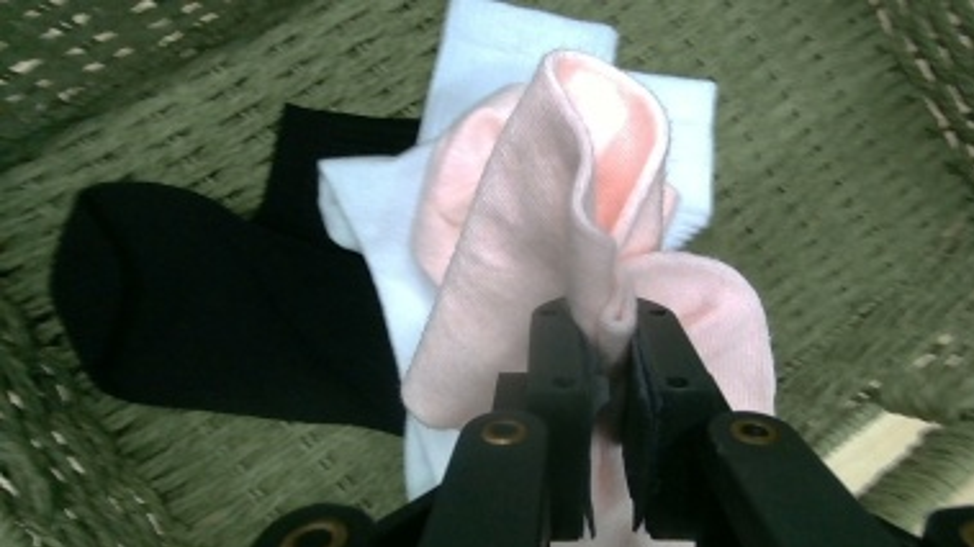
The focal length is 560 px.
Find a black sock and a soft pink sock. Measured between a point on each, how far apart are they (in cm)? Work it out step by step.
Black sock: pixel (222, 312), depth ≈ 19.9 cm
Soft pink sock: pixel (543, 211), depth ≈ 10.2 cm
Offset in the image plane ≈ 11.7 cm
Depth offset = 19.9 − 10.2 = 9.7 cm
Distance = √(offset in the image plane² + depth offset²) = √(11.7² + 9.7²) = 15.2 cm
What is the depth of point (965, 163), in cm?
26.4
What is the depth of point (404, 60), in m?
0.23
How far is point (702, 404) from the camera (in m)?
0.08
